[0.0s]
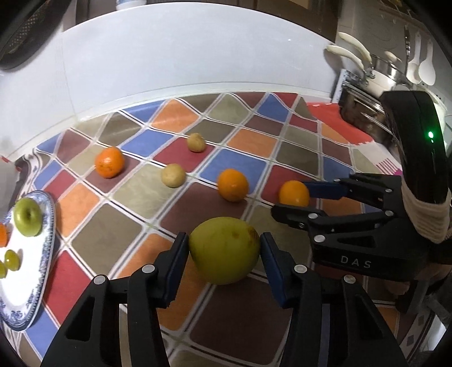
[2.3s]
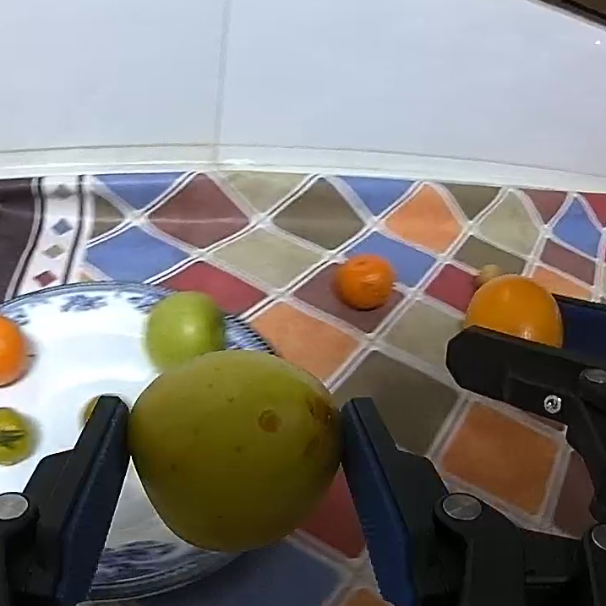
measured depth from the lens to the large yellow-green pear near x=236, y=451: 3.9 in
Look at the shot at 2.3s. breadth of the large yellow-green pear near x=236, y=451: 1.9 in
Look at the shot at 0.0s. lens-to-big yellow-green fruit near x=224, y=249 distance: 3.9 in
